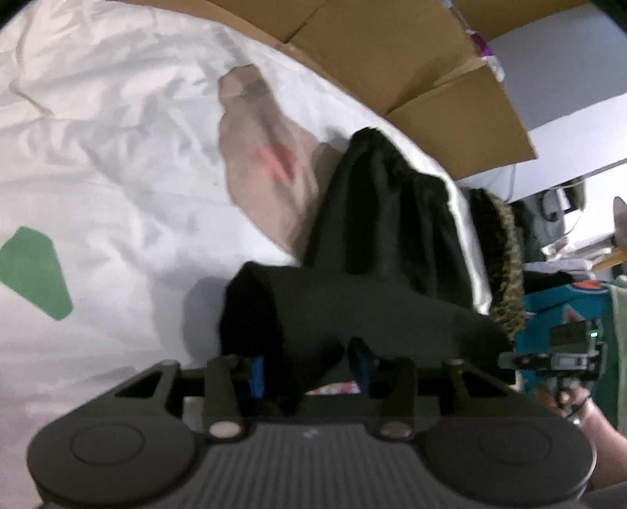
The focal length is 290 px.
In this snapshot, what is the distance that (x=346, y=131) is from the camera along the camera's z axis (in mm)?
314

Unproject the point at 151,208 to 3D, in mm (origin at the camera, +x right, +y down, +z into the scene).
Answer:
(-93, -38, 149)

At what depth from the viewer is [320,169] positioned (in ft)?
0.843

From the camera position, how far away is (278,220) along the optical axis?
0.208 meters

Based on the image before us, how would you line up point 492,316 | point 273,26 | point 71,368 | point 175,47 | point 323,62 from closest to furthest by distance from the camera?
point 71,368, point 175,47, point 273,26, point 323,62, point 492,316

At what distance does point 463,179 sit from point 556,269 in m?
0.344

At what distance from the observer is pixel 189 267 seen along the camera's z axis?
6.23 inches

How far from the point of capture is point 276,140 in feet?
0.730

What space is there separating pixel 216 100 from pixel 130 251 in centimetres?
14.5

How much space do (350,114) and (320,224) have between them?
0.211m

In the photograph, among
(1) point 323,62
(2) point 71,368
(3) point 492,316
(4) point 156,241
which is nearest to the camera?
(2) point 71,368

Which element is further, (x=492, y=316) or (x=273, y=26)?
(x=492, y=316)

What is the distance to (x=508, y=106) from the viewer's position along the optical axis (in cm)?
32.3

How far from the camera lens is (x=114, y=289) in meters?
0.126

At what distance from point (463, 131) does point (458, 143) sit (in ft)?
0.105

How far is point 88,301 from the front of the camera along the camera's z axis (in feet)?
0.377

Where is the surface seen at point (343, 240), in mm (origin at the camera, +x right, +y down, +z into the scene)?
(27, -27, 231)

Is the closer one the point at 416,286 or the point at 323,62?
the point at 416,286

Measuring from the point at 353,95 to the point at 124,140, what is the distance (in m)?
0.384

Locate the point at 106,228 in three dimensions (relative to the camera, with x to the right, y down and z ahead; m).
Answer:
(-0.112, -0.024, 0.129)

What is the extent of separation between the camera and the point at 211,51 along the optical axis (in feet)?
0.672

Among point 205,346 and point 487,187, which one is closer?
point 205,346

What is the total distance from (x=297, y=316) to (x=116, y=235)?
10.8cm
